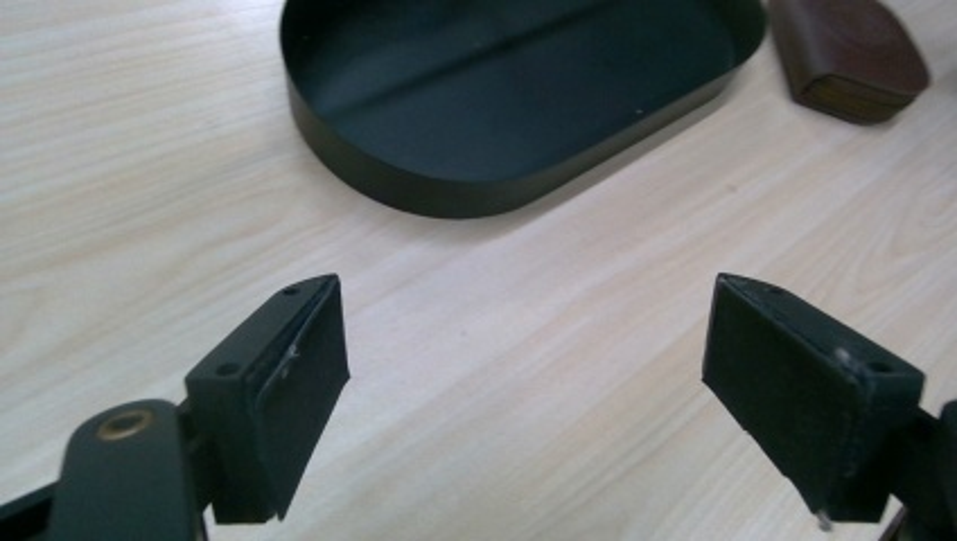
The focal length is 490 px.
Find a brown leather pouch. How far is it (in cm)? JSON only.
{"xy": [856, 68], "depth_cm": 29.3}
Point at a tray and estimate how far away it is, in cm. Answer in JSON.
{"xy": [463, 100], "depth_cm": 25.1}
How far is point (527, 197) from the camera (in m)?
0.223
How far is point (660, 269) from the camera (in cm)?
23.2
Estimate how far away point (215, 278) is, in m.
0.186
